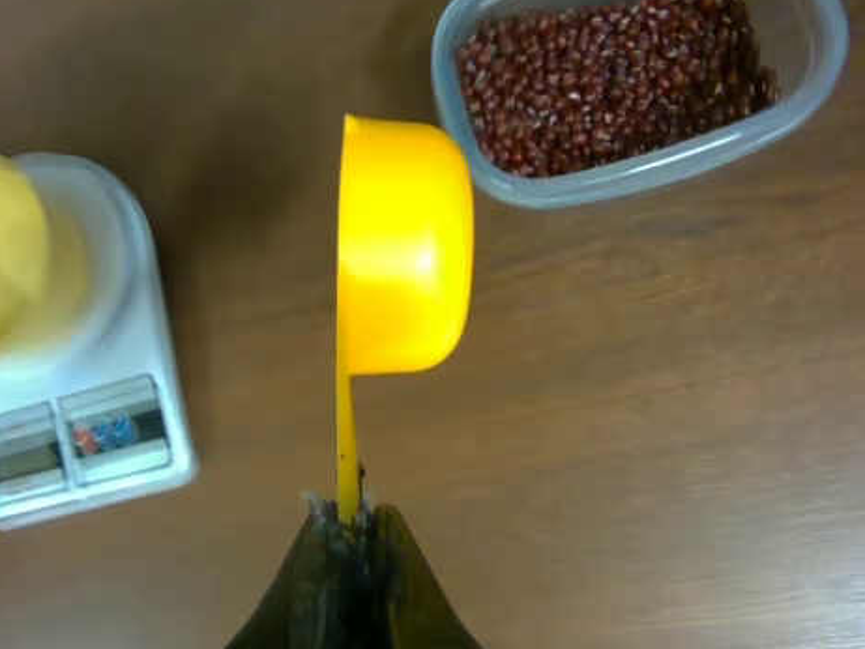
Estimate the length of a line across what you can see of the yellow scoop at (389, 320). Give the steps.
Real size ≈ 2.5 cm
Endpoints: (338, 319), (464, 322)
Apparent size = √((464 - 338)² + (322 - 319)²) = 126 px
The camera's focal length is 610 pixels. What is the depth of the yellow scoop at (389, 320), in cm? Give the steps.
Distance from the camera = focal length × real size / apparent size = 610 × 2.5 / 126 = 12.1 cm
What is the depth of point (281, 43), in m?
0.396
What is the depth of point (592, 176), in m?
0.255
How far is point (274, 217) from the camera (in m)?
0.377
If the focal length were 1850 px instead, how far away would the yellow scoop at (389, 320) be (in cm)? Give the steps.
Distance from the camera = focal length × real size / apparent size = 1850 × 2.5 / 126 = 36.7 cm
